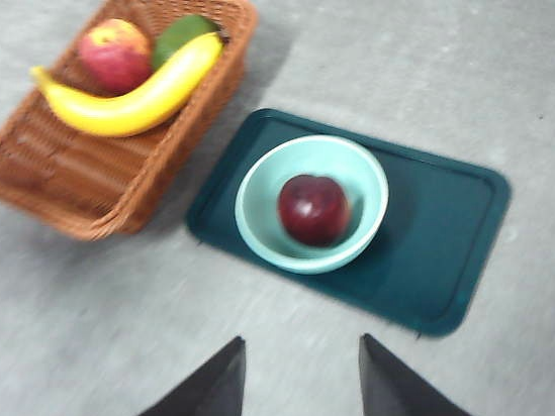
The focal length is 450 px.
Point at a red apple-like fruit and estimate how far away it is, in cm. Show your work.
Position in the image: (115, 53)
Endpoints: (92, 77), (141, 33)
Size in pixels = √((141 - 92)² + (77 - 33)²) = 66 px
Physical size ≈ 6.8 cm
Distance from the camera = focal length × physical size / size in pixels = 450 × 6.8 / 66 = 46.4 cm
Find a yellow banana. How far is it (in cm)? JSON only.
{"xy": [131, 101], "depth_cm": 45.2}
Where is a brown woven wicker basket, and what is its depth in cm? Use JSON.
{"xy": [65, 177], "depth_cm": 48.7}
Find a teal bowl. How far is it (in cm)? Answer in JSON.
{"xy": [257, 227], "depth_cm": 37.4}
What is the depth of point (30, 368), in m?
0.408
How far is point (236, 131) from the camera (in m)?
0.472
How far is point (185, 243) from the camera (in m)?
0.434
